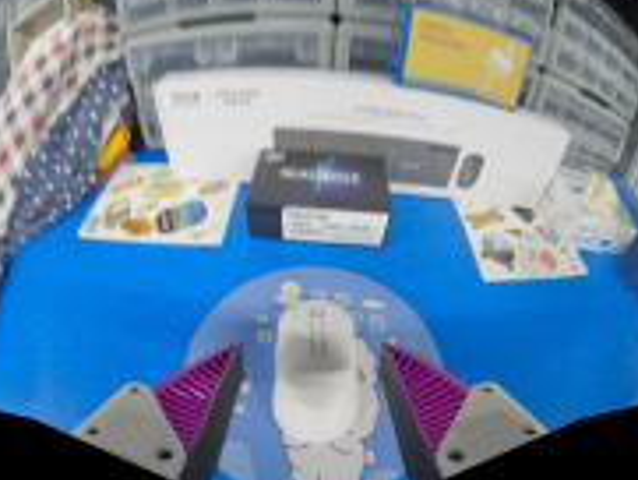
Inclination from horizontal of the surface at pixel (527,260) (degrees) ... 0
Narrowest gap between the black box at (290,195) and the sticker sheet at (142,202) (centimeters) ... 3.1
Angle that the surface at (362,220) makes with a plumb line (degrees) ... 6
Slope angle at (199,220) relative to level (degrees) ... 2
